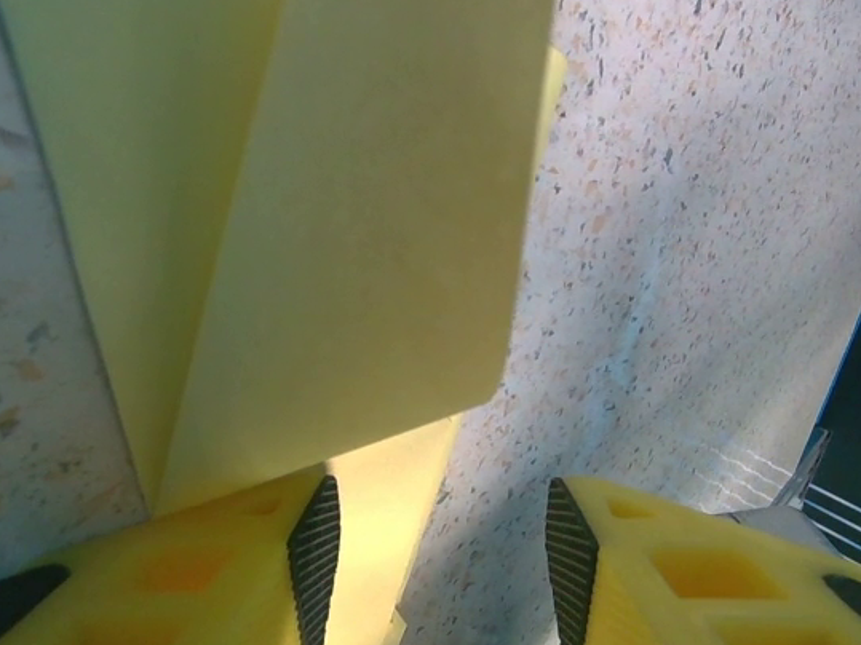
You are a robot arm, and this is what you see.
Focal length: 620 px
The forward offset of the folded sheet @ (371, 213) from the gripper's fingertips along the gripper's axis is 8 millimeters.
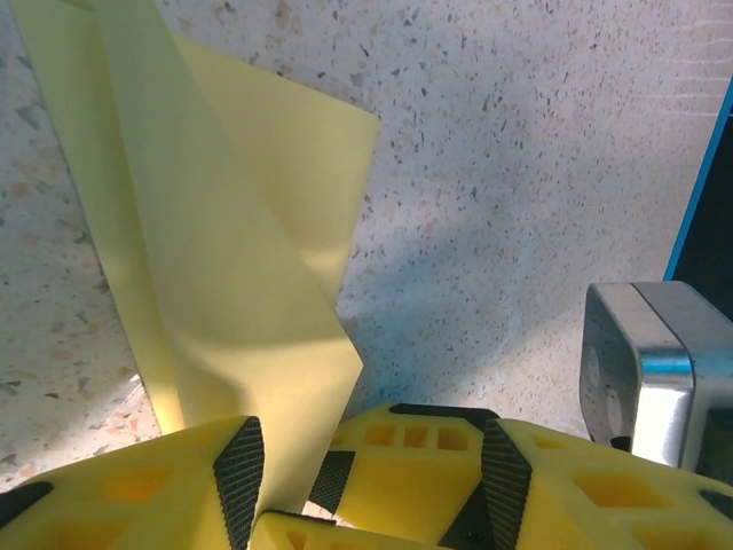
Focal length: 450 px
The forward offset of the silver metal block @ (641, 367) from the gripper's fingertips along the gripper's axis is 5 millimeters.
